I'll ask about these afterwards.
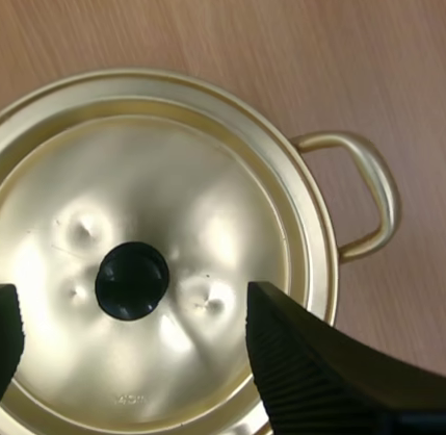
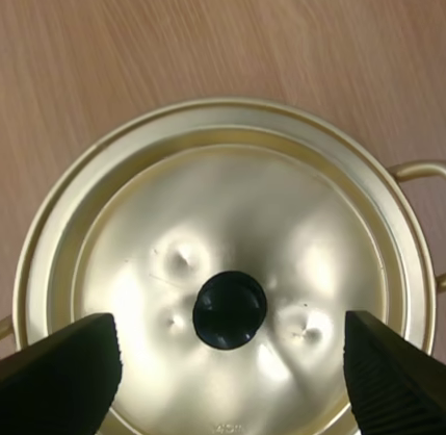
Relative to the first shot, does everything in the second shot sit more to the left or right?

right

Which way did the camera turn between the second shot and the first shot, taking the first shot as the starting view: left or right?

left

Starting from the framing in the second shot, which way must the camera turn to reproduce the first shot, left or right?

right

